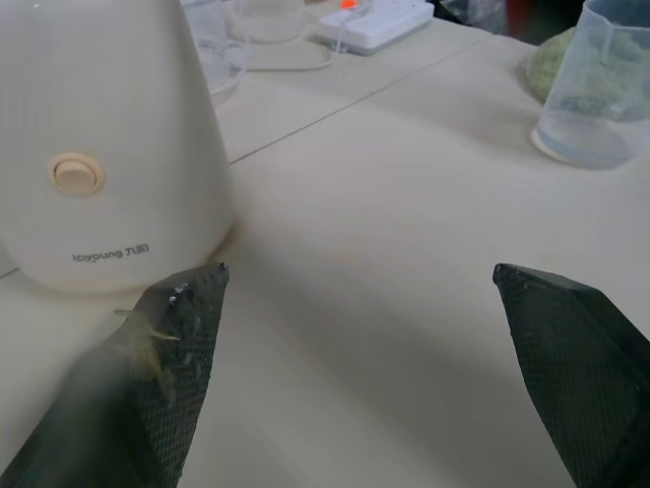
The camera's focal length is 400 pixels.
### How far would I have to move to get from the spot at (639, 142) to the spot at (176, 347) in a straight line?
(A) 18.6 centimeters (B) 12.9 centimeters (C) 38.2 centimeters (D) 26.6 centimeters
C

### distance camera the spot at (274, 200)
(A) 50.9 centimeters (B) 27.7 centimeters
B

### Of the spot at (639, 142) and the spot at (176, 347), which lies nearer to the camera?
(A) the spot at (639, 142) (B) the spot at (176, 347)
B

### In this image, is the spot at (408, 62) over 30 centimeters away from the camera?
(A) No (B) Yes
B

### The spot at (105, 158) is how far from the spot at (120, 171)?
0.8 centimeters

